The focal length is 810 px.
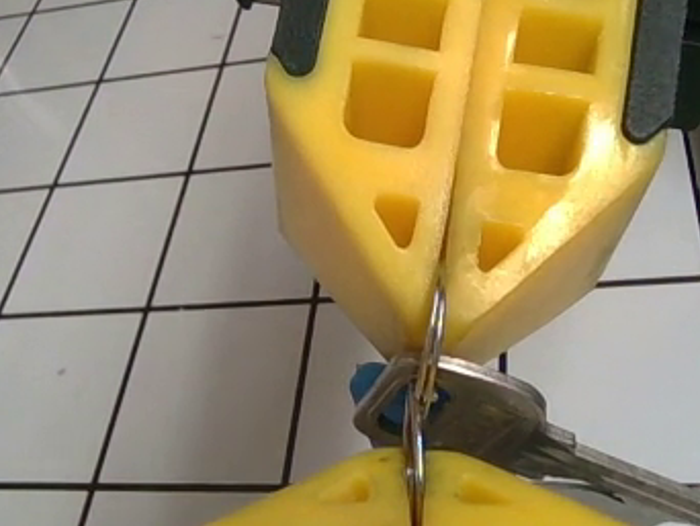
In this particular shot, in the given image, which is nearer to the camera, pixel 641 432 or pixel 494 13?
pixel 494 13

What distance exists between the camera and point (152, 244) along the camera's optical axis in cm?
49.1

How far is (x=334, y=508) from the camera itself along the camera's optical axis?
0.259 feet

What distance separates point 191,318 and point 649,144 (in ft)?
1.240

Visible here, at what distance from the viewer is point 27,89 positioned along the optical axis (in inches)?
24.47

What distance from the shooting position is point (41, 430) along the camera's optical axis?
438mm

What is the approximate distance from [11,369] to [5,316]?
0.041 m

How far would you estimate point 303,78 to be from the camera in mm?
99

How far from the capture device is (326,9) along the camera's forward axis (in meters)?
0.101

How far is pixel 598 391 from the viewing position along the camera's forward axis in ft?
1.188

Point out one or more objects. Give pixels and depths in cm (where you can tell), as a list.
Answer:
- key (565, 459): 11.1 cm
- thin ring (432, 344)

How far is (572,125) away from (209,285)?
0.377 metres

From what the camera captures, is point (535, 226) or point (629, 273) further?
point (629, 273)

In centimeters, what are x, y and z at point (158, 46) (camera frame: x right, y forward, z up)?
(-14.3, 60.7, 16.4)

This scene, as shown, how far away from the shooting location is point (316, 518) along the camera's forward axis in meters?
0.077

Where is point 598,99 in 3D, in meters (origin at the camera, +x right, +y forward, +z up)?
(0.031, 0.097, 0.020)

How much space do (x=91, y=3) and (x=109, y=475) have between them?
0.421 m

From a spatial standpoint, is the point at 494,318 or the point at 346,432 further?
the point at 346,432
